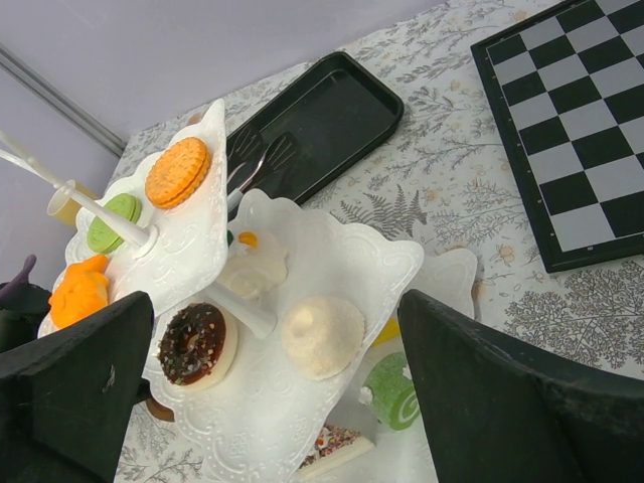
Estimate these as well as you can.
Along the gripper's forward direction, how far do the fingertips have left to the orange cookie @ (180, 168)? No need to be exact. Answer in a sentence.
The along-axis distance from the fingertips to the orange cookie @ (180, 168) works out to 0.12 m.
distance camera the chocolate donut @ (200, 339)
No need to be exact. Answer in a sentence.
The chocolate donut @ (200, 339) sits 0.34 m from the camera.
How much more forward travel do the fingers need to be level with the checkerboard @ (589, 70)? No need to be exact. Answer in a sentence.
Counting only the direction the gripper points, the checkerboard @ (589, 70) is ahead of the jaw tips by 0.31 m.
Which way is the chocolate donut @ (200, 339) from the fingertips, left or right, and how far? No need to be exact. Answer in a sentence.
The lateral shift required before the jaws line up with the chocolate donut @ (200, 339) is 0.06 m to the left.
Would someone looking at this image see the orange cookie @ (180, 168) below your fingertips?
No.
